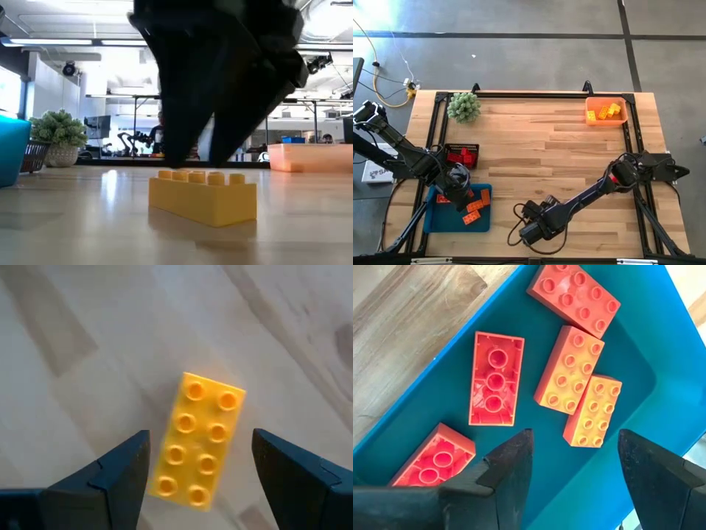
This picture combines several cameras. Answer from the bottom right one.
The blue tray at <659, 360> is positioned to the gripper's right.
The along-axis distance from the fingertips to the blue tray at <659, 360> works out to 12.6 centimeters.
